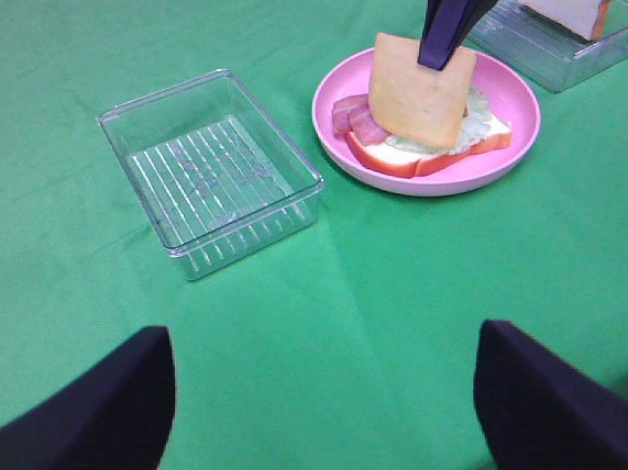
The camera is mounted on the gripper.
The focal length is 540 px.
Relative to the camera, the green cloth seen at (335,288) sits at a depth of 16.6 in.
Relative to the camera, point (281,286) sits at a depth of 16.8 in.
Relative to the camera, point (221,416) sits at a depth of 14.4 in.
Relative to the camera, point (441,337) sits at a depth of 15.4 in.
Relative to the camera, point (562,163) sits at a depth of 19.4 in.
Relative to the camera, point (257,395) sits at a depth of 14.7 in.
